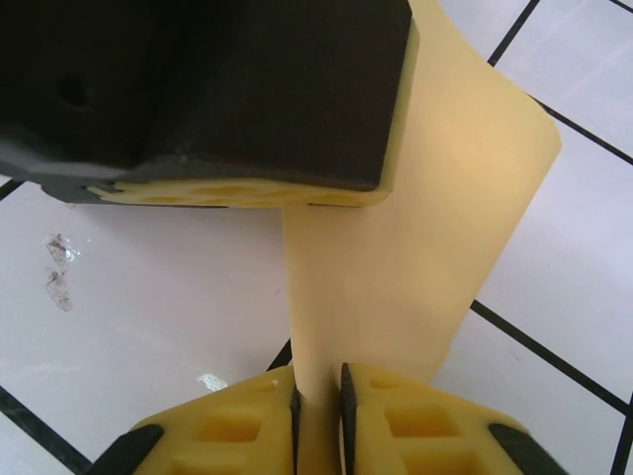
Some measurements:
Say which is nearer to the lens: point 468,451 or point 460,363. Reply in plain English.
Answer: Looking at point 468,451 and point 460,363, what sits nearer the lens is point 468,451.
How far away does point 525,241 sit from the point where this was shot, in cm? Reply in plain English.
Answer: The distance between the lens and point 525,241 is 14.1 cm.
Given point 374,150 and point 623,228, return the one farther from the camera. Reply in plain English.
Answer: Checking point 374,150 against point 623,228, the farther from the camera turns out to be point 623,228.
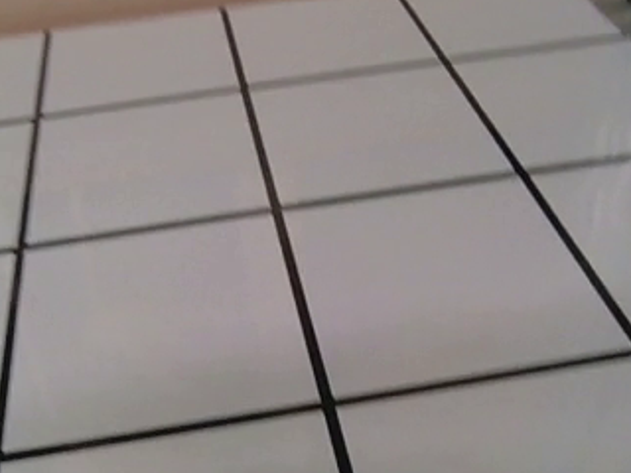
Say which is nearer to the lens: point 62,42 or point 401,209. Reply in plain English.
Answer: Looking at point 62,42 and point 401,209, what sits nearer the lens is point 401,209.
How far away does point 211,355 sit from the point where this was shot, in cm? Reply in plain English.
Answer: The distance between the lens and point 211,355 is 25.0 cm.
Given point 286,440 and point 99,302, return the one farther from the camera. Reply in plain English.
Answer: Checking point 286,440 against point 99,302, the farther from the camera turns out to be point 99,302.
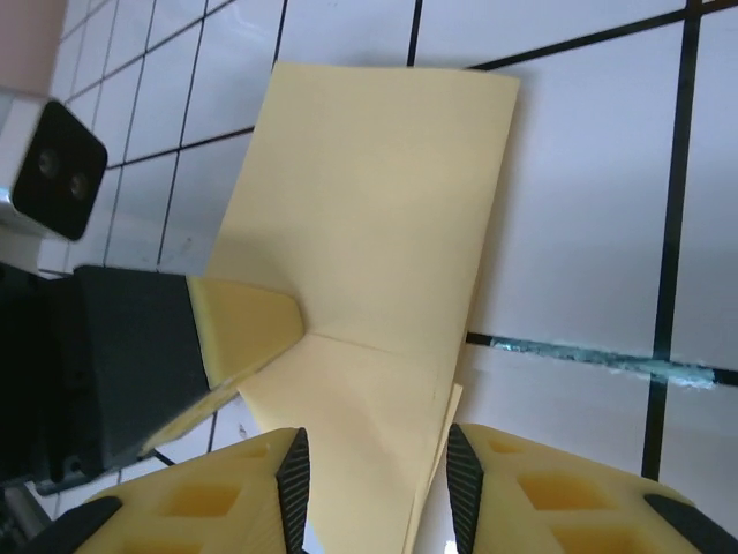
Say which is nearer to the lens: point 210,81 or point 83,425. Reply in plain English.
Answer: Looking at point 210,81 and point 83,425, what sits nearer the lens is point 83,425.
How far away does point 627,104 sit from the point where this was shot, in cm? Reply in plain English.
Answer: The distance between the lens and point 627,104 is 13.5 cm.
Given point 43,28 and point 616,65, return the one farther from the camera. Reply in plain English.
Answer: Checking point 43,28 against point 616,65, the farther from the camera turns out to be point 43,28.
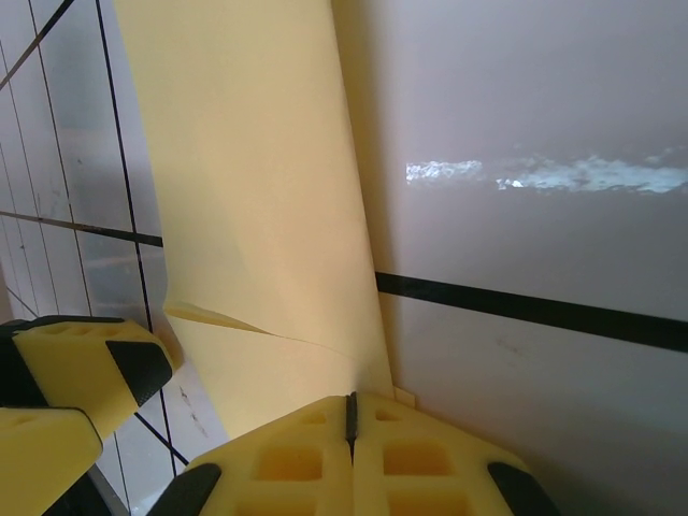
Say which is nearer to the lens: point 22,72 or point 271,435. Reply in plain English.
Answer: Looking at point 22,72 and point 271,435, what sits nearer the lens is point 271,435.
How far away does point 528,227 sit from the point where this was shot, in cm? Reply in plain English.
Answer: The distance between the lens and point 528,227 is 6.2 cm.
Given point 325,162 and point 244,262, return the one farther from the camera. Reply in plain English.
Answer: Checking point 325,162 against point 244,262, the farther from the camera turns out to be point 244,262.
